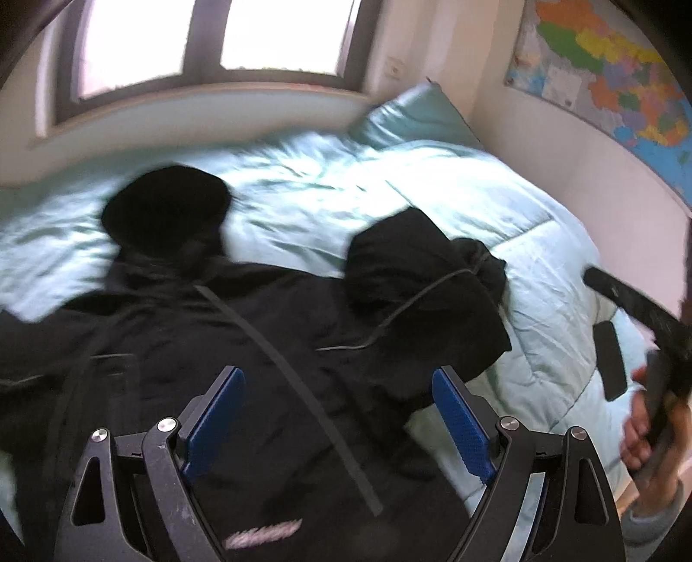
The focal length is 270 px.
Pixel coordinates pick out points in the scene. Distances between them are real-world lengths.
What's the distance between point x=337, y=344 and point x=248, y=447?
The distance is about 15.8 cm.

Along the viewing direction, how far away is point x=368, y=509?
About 18.9 cm.

I'd like to know the distance between point x=356, y=372 and point x=368, y=509.
15.2 cm or so.

What is the distance between the camera and point x=356, y=372?
The depth is 28.8 cm.

Which is farther away in this picture, point x=317, y=349 or point x=459, y=244?
Looks like point x=459, y=244.

Work out how far point x=248, y=447 is from the camera's viewpoint.
About 22.3 cm from the camera.

